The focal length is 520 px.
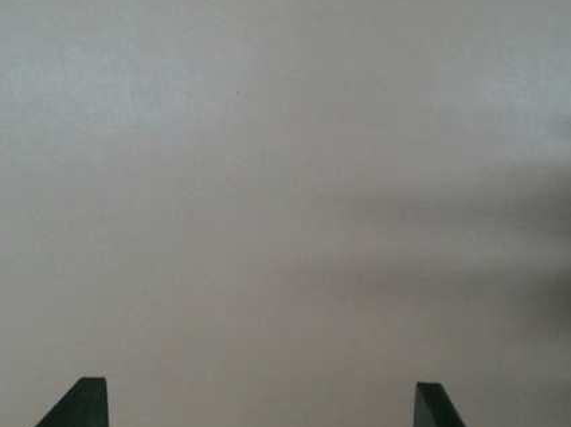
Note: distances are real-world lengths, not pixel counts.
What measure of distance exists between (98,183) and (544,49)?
55.0cm

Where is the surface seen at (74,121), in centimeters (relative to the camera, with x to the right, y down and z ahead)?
(-24.4, -10.6, 60.5)

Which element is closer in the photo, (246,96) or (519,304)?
(246,96)

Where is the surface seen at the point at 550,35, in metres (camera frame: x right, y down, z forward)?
(0.313, -0.210, 0.606)

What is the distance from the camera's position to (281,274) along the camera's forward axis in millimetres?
635

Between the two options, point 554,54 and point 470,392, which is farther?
point 470,392

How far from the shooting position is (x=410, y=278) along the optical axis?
0.640 m

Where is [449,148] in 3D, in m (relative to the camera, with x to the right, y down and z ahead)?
(0.197, -0.078, 0.621)

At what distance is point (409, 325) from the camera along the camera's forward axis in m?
0.648

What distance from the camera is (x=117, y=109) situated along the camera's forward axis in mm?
605

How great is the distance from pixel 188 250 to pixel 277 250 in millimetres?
107

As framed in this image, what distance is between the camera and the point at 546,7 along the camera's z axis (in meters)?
0.602

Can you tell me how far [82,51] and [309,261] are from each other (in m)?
0.358

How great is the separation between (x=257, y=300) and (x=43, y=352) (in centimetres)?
27.1

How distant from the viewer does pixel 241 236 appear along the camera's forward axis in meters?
0.628

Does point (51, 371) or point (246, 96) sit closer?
point (246, 96)

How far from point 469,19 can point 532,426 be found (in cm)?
52.1

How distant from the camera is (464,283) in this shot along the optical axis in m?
0.643

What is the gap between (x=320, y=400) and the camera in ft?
2.161

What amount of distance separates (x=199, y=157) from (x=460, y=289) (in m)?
0.358

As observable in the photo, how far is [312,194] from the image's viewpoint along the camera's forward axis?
0.623m
